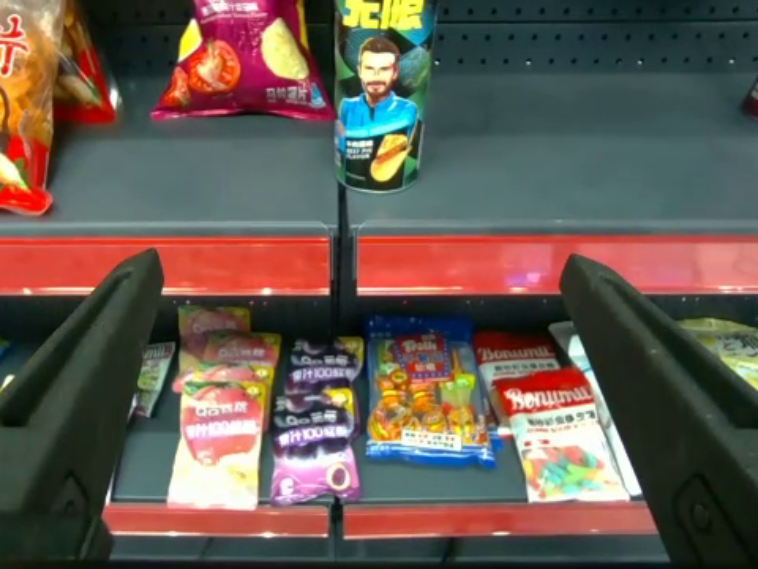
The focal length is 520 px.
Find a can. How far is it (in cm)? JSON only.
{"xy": [384, 26], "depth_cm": 30.9}
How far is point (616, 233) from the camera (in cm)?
34.0
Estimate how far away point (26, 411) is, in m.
0.082
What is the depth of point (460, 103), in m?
0.507
